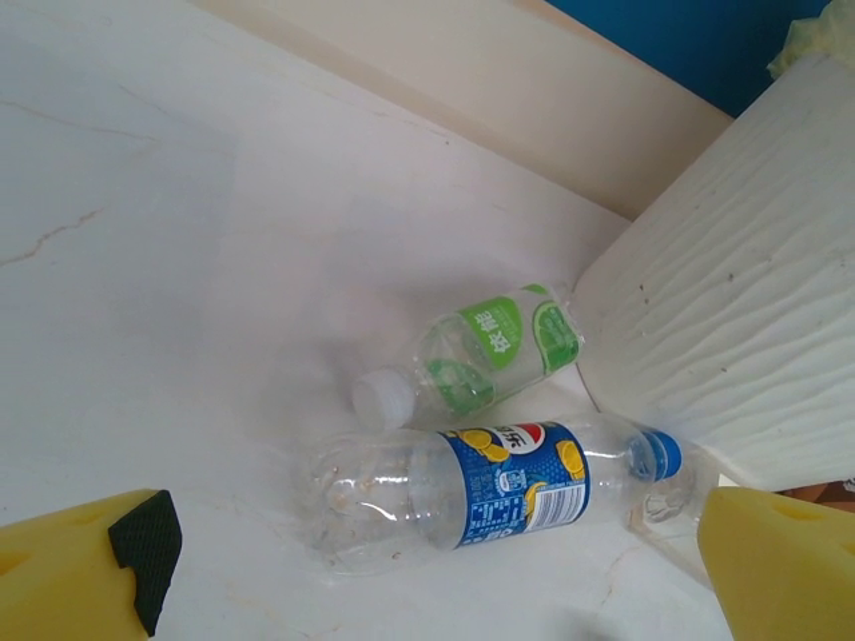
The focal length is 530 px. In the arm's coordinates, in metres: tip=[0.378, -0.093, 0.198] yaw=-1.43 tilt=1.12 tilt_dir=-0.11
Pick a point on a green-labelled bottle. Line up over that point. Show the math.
Green-labelled bottle: pixel (502, 347)
Spot straight below the gripper: (248, 615)
Offset right in the image ~ 0.102 m
Offset up in the image ~ 0.130 m
Image right, in the arm's axes = (cos(yaw), sin(yaw)) = (cos(-1.43), sin(-1.43)) = (0.140, -0.990)
Image up, in the arm's axes = (-sin(yaw), cos(yaw)) = (0.990, 0.140)
Move = offset right * image right + offset up * image up = 0.102 * (0.140, -0.990) + 0.130 * (0.990, 0.140) = (0.143, -0.083) m
Goal = tip + move = (0.378, -0.093) + (0.143, -0.083) = (0.521, -0.176) m
Length of the move = sqrt(0.143**2 + (-0.083)**2) = 0.165 m
Lined up already (within 0.02 m)? 0.165 >= 0.02, so no
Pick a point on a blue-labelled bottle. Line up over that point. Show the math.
Blue-labelled bottle: pixel (508, 489)
Spot straight below the gripper: (248, 615)
Offset right in the image ~ 0.098 m
Offset up in the image ~ 0.051 m
Image right, in the arm's axes = (cos(yaw), sin(yaw)) = (cos(-1.43), sin(-1.43)) = (0.140, -0.990)
Image up, in the arm's axes = (-sin(yaw), cos(yaw)) = (0.990, 0.140)
Move = offset right * image right + offset up * image up = 0.098 * (0.140, -0.990) + 0.051 * (0.990, 0.140) = (0.064, -0.090) m
Goal = tip + move = (0.378, -0.093) + (0.064, -0.090) = (0.442, -0.183) m
Length of the move = sqrt(0.064**2 + (-0.090)**2) = 0.110 m
Lined up already (within 0.02 m)? 0.110 >= 0.02, so no
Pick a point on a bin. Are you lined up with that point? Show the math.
Bin: pixel (722, 294)
Spot straight below the gripper: (248, 615)
Offset right in the image ~ 0.200 m
Offset up in the image ~ 0.150 m
Image right, in the arm's axes = (cos(yaw), sin(yaw)) = (cos(-1.43), sin(-1.43)) = (0.140, -0.990)
Image up, in the arm's axes = (-sin(yaw), cos(yaw)) = (0.990, 0.140)
Move = offset right * image right + offset up * image up = 0.200 * (0.140, -0.990) + 0.150 * (0.990, 0.140) = (0.176, -0.177) m
Goal = tip + move = (0.378, -0.093) + (0.176, -0.177) = (0.554, -0.270) m
Length of the move = sqrt(0.176**2 + (-0.177)**2) = 0.250 m
Lined up (within 0.02 m)? 0.250 >= 0.02, so no
